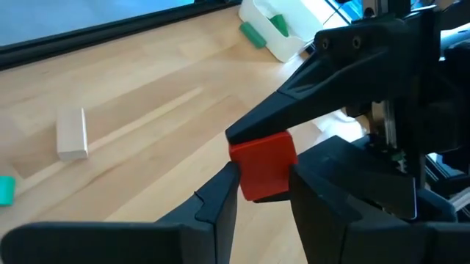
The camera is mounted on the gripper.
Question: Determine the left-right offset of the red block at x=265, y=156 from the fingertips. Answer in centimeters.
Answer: right by 0.3 cm

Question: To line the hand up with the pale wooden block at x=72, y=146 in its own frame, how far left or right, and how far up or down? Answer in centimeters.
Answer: left by 20.9 cm; down by 5.5 cm

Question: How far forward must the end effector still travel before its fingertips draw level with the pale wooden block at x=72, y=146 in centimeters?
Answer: 16.4 cm

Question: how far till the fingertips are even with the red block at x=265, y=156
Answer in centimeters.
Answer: 0.5 cm

